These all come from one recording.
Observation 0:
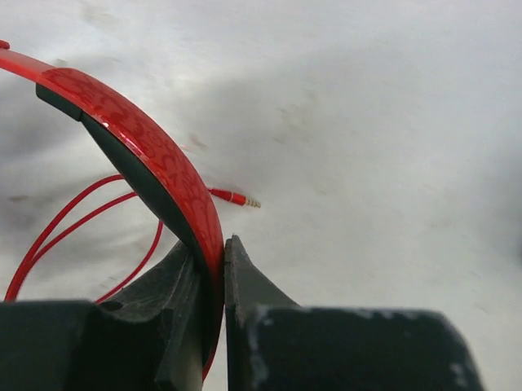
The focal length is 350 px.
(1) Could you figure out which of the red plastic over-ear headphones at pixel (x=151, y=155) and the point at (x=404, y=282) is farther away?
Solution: the point at (x=404, y=282)
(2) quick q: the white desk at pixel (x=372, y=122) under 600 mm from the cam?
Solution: yes
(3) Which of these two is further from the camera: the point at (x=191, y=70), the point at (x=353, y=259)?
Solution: the point at (x=353, y=259)
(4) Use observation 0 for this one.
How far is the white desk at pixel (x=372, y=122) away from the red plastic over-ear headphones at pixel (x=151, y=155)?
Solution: 177 mm
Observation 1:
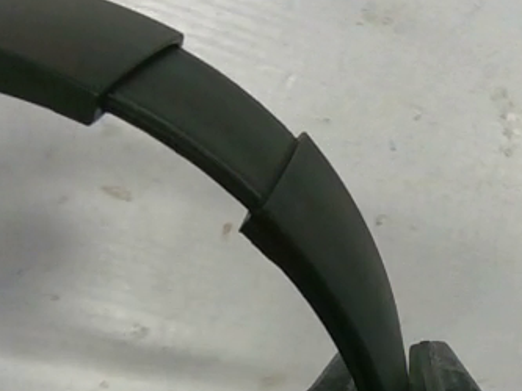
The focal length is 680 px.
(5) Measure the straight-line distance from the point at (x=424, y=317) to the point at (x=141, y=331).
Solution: 116 mm
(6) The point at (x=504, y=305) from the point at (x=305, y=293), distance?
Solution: 229 mm
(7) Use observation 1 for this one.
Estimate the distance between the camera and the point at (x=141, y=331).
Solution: 278 mm
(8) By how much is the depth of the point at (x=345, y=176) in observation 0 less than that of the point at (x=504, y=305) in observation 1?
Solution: 47 mm
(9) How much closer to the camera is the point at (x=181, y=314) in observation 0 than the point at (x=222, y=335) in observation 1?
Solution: 208 mm
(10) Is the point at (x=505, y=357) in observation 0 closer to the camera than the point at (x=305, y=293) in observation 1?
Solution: no
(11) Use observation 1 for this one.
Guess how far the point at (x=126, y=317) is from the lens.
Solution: 277 mm
